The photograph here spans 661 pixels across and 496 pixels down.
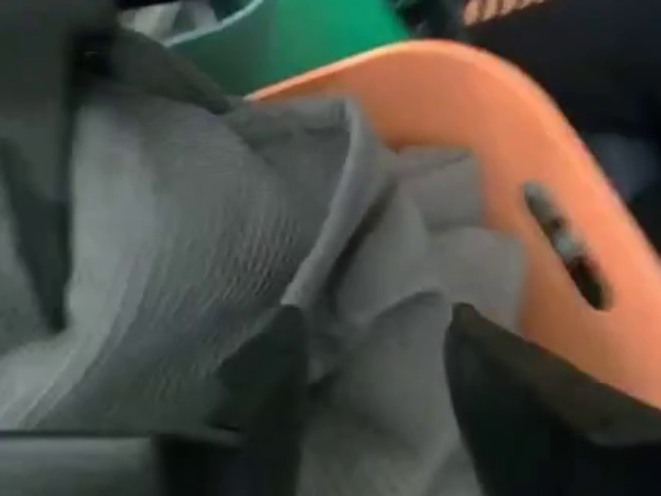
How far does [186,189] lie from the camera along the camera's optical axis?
0.413 feet

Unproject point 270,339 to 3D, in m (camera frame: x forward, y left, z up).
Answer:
(0.086, 0.010, -0.015)

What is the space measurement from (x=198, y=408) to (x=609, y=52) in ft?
2.47

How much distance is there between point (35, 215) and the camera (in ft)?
0.37

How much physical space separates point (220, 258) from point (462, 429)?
70mm

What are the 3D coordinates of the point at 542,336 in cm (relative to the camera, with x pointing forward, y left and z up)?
(20.8, -8.7, -3.6)

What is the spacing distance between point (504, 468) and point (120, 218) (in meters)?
0.10

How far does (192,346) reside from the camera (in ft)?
0.42

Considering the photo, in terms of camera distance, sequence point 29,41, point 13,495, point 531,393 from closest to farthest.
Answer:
1. point 13,495
2. point 531,393
3. point 29,41

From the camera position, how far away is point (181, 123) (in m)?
0.13

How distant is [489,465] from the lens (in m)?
0.08

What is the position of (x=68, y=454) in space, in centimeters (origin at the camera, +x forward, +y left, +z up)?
(3.5, 1.8, -1.4)

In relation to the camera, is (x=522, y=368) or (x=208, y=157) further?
(x=208, y=157)

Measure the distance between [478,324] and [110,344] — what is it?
0.08 metres

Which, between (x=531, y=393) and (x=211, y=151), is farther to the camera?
(x=211, y=151)

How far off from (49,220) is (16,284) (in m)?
0.03

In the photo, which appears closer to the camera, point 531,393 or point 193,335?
point 531,393

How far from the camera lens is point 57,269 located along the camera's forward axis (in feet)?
0.38

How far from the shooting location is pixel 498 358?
0.256 feet

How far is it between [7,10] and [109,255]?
0.175 feet

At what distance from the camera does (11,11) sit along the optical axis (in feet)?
0.32

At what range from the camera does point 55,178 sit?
112 mm

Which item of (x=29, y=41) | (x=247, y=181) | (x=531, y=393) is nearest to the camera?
(x=531, y=393)
